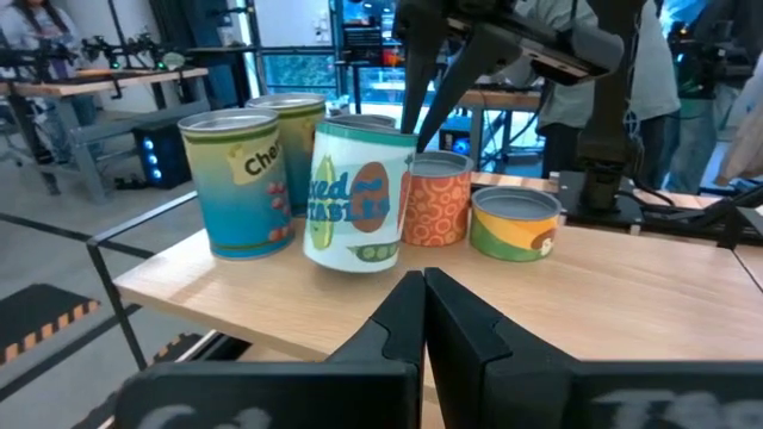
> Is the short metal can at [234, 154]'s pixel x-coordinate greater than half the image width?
no
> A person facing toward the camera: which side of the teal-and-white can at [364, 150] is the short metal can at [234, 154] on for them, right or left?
right
